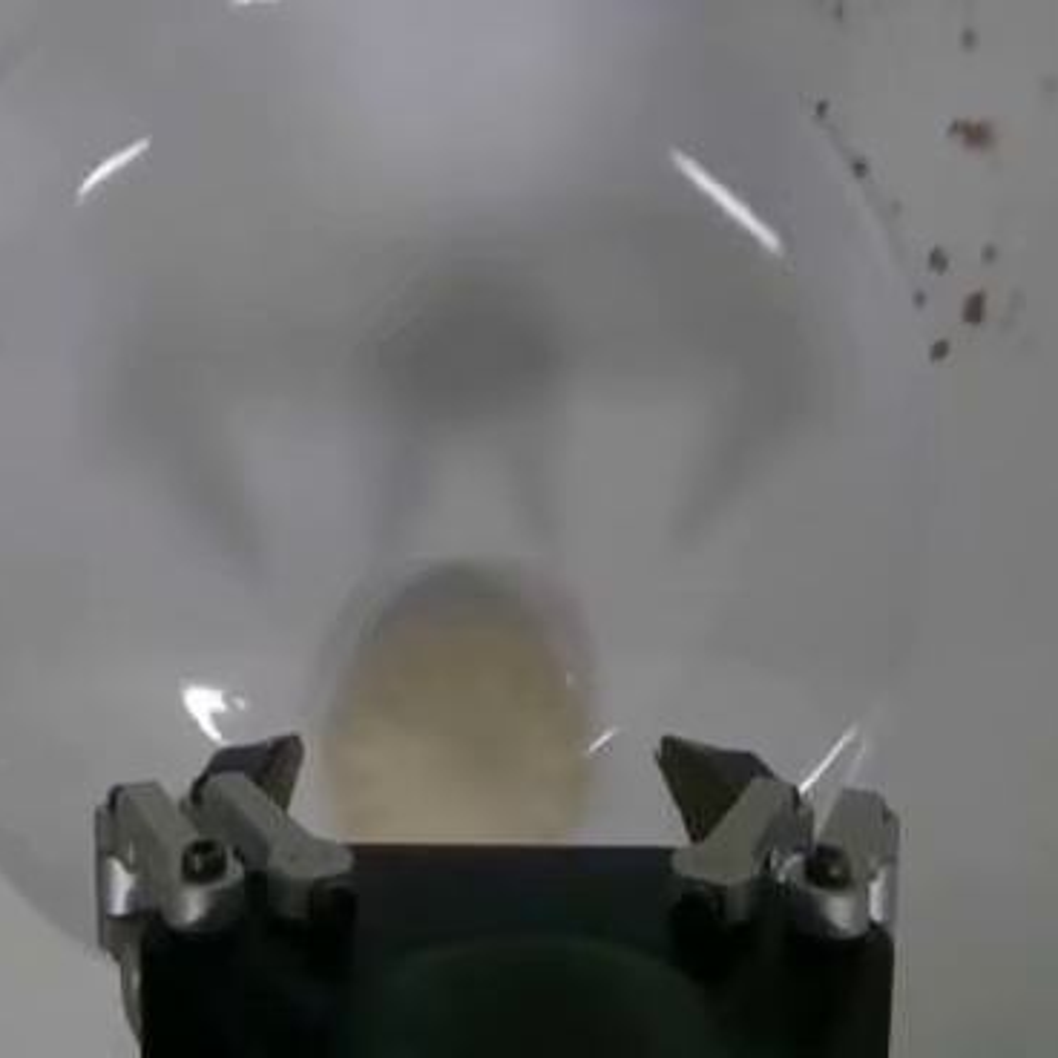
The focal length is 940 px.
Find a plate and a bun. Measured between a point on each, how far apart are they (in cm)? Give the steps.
Plate: at (87, 518), depth: about 28.1 cm
Bun: at (455, 720), depth: about 29.2 cm
Difference across the image: about 12.7 cm
Depth difference = 29.2 - 28.1 = 1.1 cm
Straight-line distance = sqrt(difference across the image^2 + depth difference^2) = sqrt(12.7^2 + 1.1^2) = 12.7 cm
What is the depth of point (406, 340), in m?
0.29
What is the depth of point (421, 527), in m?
0.29
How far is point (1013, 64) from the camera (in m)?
0.30
